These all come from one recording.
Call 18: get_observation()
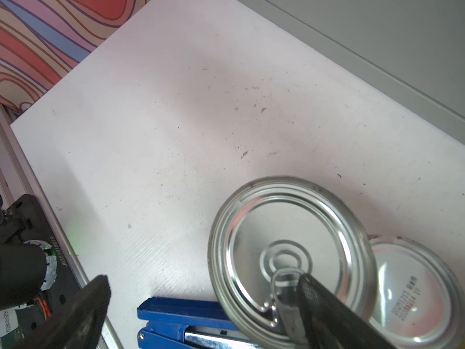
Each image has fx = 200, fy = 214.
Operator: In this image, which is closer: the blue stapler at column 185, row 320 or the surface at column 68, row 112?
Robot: The blue stapler at column 185, row 320
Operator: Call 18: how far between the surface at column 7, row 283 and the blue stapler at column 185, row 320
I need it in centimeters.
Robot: 17.3 cm
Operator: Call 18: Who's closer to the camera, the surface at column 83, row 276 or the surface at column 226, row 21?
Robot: The surface at column 83, row 276
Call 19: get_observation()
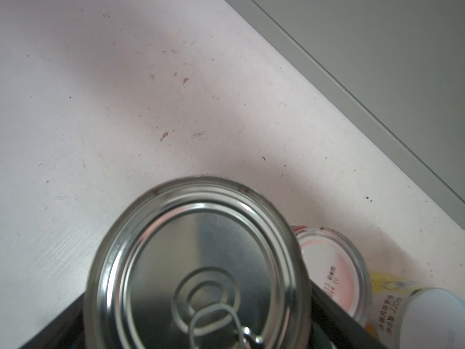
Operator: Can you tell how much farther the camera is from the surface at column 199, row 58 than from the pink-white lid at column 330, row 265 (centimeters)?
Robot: 8.3 cm
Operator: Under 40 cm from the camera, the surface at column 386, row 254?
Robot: Yes
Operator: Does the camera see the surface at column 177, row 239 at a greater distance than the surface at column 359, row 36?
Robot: No
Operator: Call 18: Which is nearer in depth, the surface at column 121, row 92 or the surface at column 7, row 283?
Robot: The surface at column 7, row 283
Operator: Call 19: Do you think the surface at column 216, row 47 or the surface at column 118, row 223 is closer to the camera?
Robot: The surface at column 118, row 223
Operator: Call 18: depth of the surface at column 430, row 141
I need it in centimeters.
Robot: 24.6 cm
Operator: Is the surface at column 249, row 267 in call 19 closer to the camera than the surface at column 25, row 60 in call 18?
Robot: Yes
